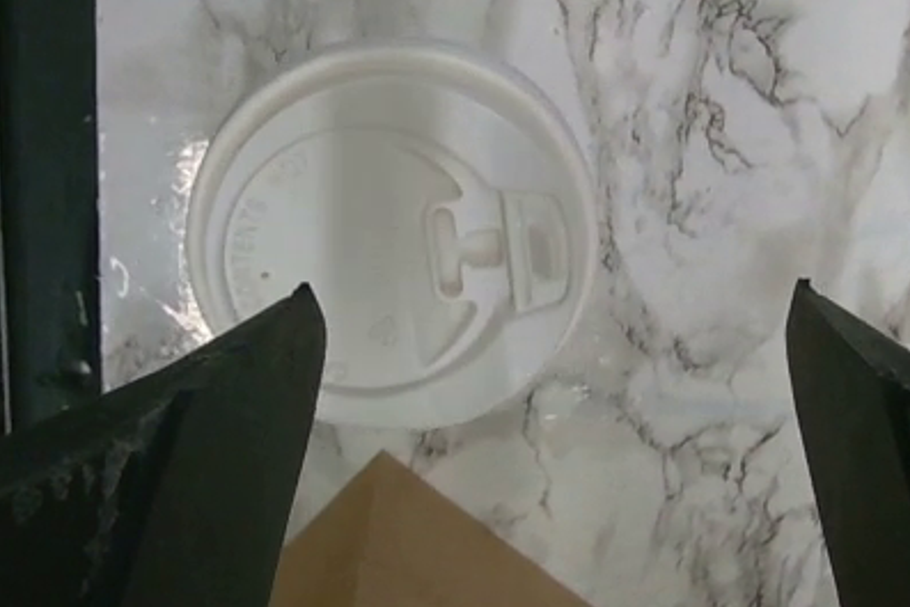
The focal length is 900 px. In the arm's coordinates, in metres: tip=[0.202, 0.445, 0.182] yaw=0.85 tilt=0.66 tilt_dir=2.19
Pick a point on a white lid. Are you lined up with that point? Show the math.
White lid: at (402, 177)
Going straight down, the gripper lands at: (522, 242)
Gap right in the picture ≈ -0.025 m
Gap up in the picture ≈ 0.014 m
Picture right, in the arm's axes = (cos(yaw), sin(yaw)) = (cos(0.85), sin(0.85)) = (0.660, 0.751)
Picture up, in the arm's axes = (-sin(yaw), cos(yaw)) = (-0.751, 0.660)
Move = gap right × picture right + gap up × picture up = -0.025 × (0.660, 0.751) + 0.014 × (-0.751, 0.660) = (-0.027, -0.010) m
Goal = tip + move = (0.202, 0.445) + (-0.027, -0.010) = (0.175, 0.435) m
Distance to move = √((-0.027)² + (-0.010)²) = 0.029 m
Lined up (within 0.02 m)? 0.029 ≥ 0.02, so no
